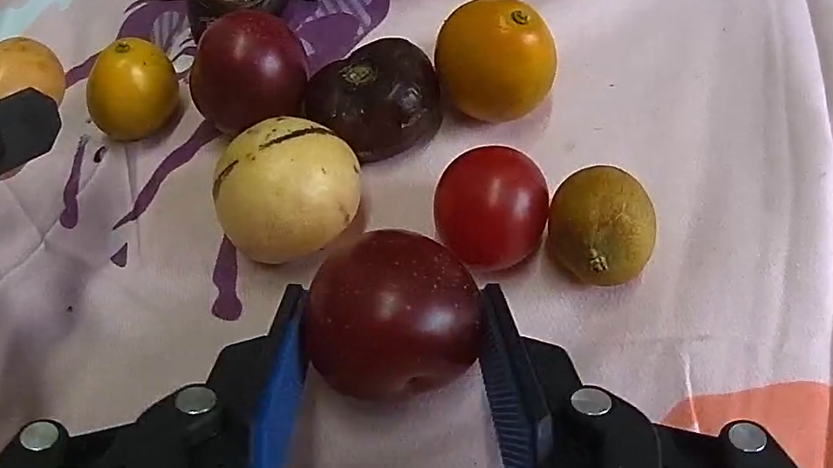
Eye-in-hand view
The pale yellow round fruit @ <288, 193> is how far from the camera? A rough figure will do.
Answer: 0.13 meters.
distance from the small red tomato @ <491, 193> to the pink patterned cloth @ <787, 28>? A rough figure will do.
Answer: 0.15 meters.
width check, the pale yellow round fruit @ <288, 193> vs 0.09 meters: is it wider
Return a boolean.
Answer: False
